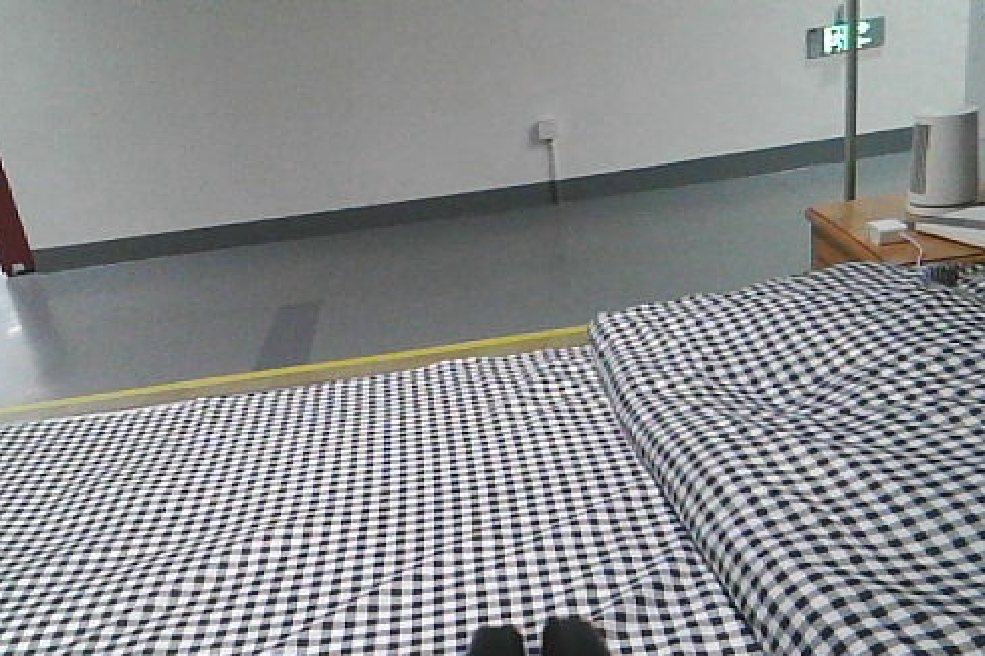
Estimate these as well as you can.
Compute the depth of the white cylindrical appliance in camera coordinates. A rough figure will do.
1.9 metres.

